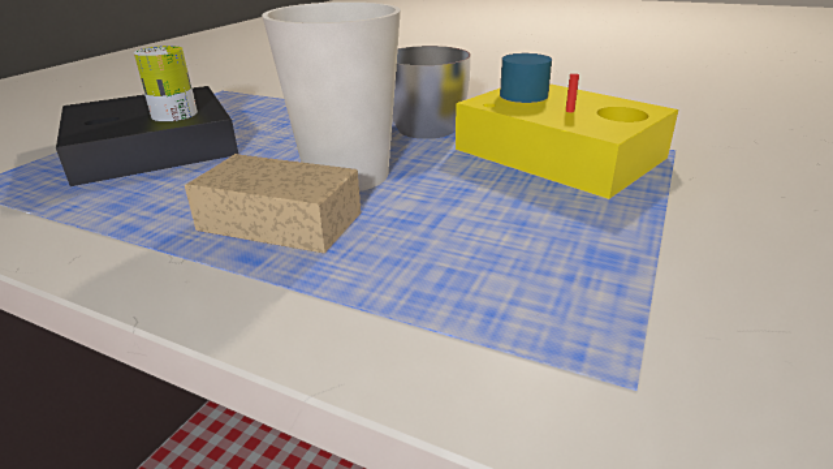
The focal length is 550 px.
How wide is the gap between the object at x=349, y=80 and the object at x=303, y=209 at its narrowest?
2 cm
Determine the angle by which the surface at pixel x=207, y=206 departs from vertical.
0 deg
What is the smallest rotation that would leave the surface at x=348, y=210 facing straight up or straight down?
90 deg
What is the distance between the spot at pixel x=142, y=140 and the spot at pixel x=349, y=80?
17 cm
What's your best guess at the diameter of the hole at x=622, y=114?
3 cm
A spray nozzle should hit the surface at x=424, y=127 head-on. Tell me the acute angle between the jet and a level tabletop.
20 deg
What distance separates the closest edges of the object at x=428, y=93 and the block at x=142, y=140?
12 cm
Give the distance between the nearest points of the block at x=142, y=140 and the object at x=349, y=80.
7 cm
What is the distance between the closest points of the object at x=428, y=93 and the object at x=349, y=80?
4 cm
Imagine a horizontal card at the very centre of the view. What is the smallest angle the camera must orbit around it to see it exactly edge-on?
30 deg
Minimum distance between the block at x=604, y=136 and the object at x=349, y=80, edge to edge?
6 cm
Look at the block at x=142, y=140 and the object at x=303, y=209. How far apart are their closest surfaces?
8 cm
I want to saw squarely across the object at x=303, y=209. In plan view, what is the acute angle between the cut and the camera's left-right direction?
70 deg
